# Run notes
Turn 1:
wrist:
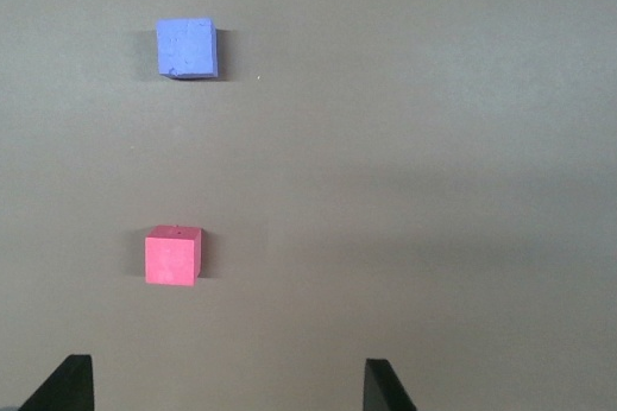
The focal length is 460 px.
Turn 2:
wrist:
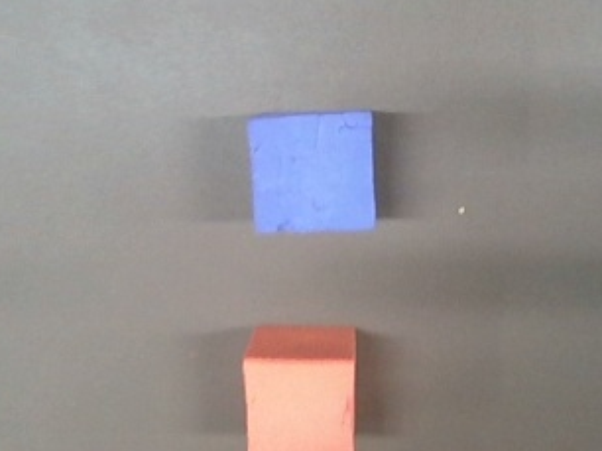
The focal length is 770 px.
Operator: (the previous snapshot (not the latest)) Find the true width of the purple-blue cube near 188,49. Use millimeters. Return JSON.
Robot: {"result_mm": 66}
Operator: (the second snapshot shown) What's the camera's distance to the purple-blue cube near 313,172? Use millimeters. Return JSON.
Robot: {"result_mm": 383}
